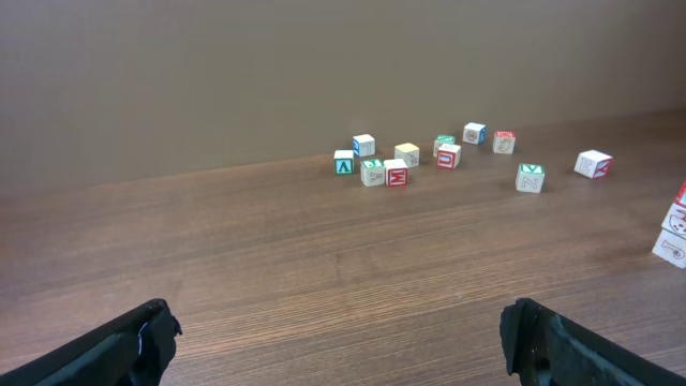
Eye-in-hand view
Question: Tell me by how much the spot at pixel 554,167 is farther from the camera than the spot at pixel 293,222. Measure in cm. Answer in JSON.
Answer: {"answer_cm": 9.2}

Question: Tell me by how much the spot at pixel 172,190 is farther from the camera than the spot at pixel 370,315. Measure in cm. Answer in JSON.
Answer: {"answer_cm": 23.4}

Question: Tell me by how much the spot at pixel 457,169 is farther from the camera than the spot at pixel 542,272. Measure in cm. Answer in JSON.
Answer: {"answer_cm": 20.6}

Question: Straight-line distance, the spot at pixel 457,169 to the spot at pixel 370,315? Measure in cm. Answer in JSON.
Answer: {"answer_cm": 32.4}

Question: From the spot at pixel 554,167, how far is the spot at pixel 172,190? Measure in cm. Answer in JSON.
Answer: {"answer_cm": 60.8}

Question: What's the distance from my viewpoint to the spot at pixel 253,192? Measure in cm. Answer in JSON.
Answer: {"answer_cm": 53.0}

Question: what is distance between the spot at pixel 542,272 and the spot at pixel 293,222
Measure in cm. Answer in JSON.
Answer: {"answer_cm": 29.1}

